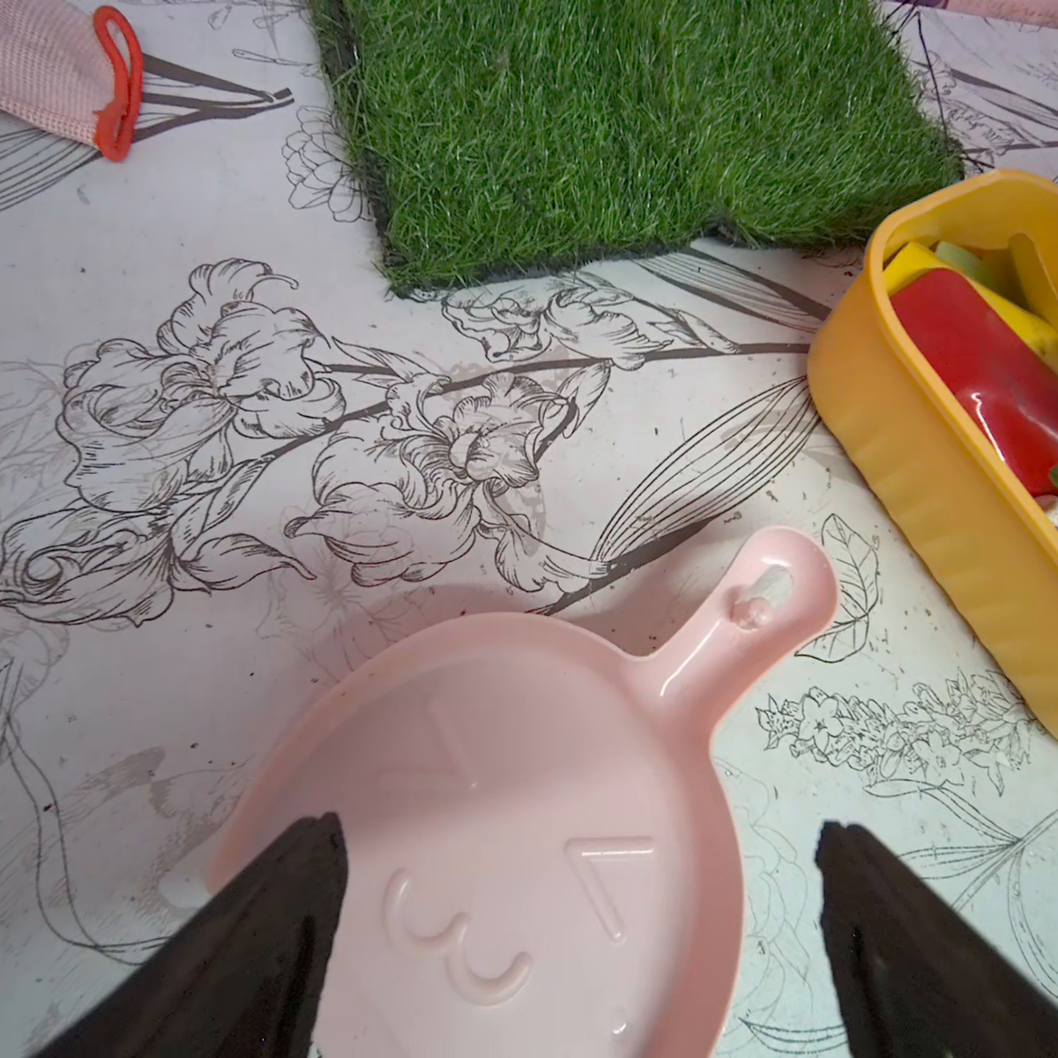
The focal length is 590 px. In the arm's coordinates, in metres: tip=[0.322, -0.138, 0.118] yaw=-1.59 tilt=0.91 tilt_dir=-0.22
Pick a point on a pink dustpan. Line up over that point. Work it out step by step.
Pink dustpan: pixel (497, 778)
Where the gripper would land: (503, 829)
Error right in the picture ~ -0.002 m
Error up in the picture ~ 0.014 m
Picture right, in the arm's axes = (cos(yaw), sin(yaw)) = (cos(-1.59), sin(-1.59)) = (-0.019, -1.000)
Picture up, in the arm's axes = (-sin(yaw), cos(yaw)) = (1.000, -0.019)
Move = error right * picture right + error up * picture up = -0.002 * (-0.019, -1.000) + 0.014 * (1.000, -0.019) = (0.014, 0.002) m
Target = tip + move = (0.322, -0.138) + (0.014, 0.002) = (0.336, -0.136) m
Distance to move = sqrt(0.014**2 + 0.002**2) = 0.014 m
Lined up already (within 0.02 m)? 0.014 < 0.02, so yes
